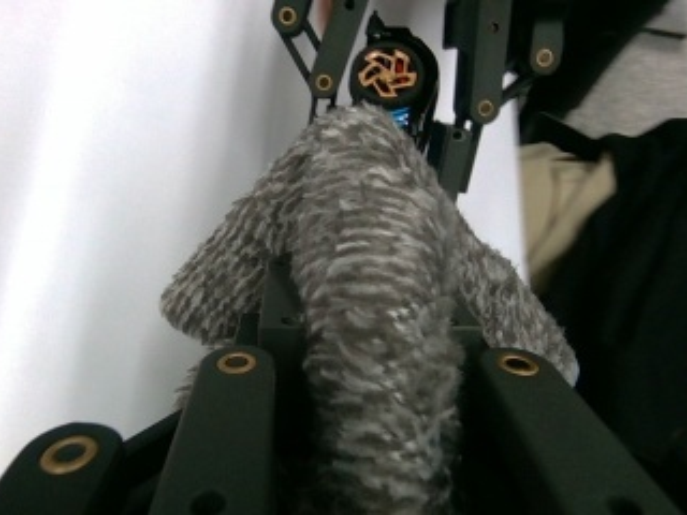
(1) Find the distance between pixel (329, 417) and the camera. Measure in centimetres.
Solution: about 7.0 cm
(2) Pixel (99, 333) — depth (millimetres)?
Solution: about 187 mm
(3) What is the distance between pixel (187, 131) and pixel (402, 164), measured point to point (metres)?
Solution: about 0.163 m
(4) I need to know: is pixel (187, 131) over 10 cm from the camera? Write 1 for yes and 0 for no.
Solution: 1
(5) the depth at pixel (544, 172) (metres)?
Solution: about 0.376 m
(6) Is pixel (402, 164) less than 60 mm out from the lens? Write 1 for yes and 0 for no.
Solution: 0
